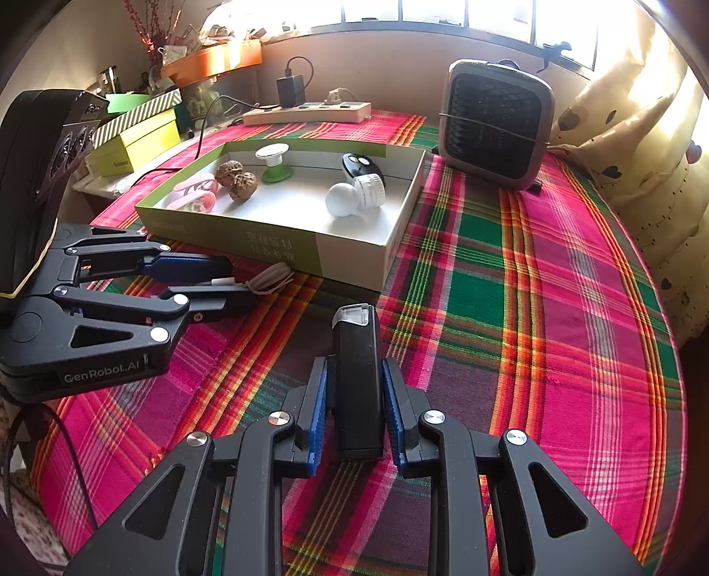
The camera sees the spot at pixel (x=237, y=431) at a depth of 10.9 centimeters.
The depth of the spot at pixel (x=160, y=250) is 13.1 centimeters.
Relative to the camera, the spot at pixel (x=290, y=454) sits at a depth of 6.7 centimeters.
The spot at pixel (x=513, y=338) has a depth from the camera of 13.4 centimeters.
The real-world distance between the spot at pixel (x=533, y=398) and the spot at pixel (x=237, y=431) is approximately 14.8 centimeters.
